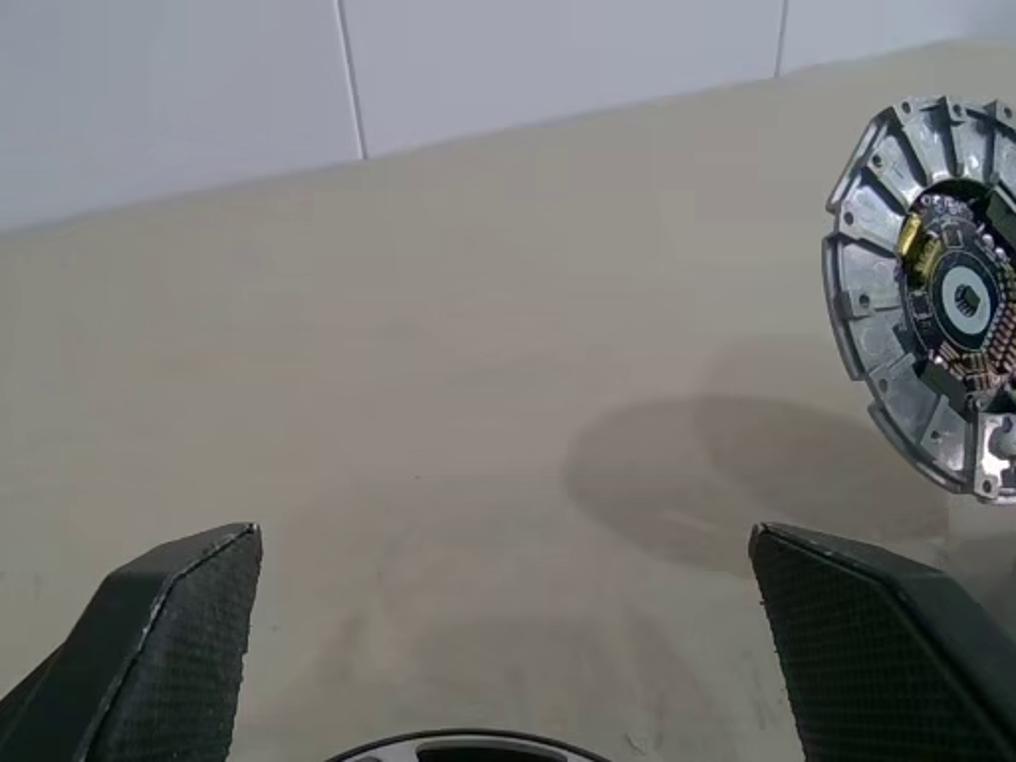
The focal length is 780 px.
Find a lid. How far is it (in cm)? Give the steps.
Location: (949, 247)
Edges: (949, 100), (949, 489)
Apparent size = 489 − 100 = 389 px
True size ≈ 8.9 cm
Distance = focal length × true size / apparent size = 780 × 8.9 / 389 = 17.8 cm
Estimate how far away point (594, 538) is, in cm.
21.2
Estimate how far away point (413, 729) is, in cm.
16.6
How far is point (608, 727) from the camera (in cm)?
16.1
